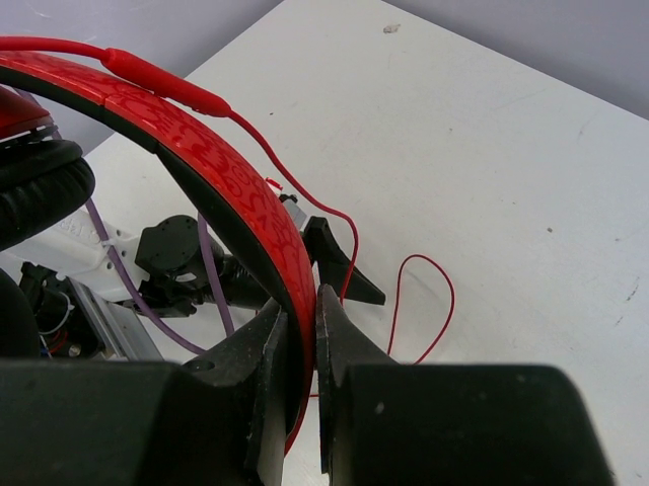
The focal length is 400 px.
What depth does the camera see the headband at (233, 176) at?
Approximately 10.2 cm.
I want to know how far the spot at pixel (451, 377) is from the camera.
Approximately 3.5 cm.
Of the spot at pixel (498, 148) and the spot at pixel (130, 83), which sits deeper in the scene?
The spot at pixel (498, 148).
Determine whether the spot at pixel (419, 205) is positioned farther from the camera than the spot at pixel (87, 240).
Yes.
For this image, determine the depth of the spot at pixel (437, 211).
Approximately 54.7 cm.
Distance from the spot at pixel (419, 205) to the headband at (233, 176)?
Approximately 48.3 cm.
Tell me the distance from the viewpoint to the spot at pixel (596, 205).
Approximately 49.8 cm.
